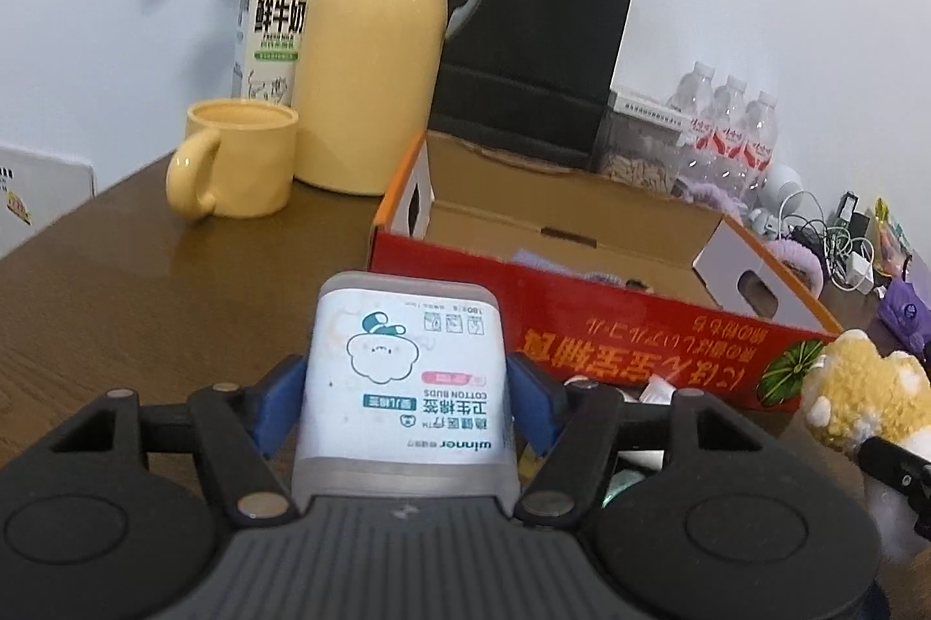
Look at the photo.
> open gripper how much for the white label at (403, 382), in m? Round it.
0.05
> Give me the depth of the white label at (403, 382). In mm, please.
122
